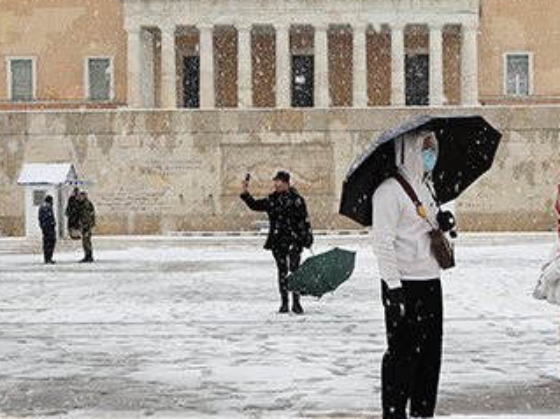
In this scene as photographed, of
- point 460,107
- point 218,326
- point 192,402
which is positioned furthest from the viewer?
point 460,107

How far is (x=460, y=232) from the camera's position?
2767cm

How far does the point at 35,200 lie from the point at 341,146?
7.27m

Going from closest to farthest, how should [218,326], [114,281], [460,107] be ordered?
[218,326]
[114,281]
[460,107]

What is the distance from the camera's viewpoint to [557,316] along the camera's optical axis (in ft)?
37.0

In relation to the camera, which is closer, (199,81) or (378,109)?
(378,109)

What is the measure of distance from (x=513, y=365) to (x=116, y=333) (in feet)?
13.0

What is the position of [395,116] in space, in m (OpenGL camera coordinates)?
(2.88, 2.31, -28.45)

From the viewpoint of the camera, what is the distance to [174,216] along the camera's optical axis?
29.1m

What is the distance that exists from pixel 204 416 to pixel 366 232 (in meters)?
22.2

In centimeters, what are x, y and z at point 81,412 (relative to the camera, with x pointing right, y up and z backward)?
(-115, -119, -714)

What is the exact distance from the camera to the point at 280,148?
28.8 meters

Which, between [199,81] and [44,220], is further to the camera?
[199,81]

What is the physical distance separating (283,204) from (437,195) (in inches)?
260

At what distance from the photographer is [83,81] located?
42097 mm

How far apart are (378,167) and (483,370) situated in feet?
9.57

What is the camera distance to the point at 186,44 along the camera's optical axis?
41.4m

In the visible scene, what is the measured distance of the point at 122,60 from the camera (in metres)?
41.8

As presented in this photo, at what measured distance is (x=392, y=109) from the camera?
94.2ft

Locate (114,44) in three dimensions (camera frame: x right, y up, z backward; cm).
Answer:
(-585, 593, -4177)

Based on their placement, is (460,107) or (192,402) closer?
(192,402)

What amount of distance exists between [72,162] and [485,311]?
18958mm

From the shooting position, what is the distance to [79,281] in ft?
54.8
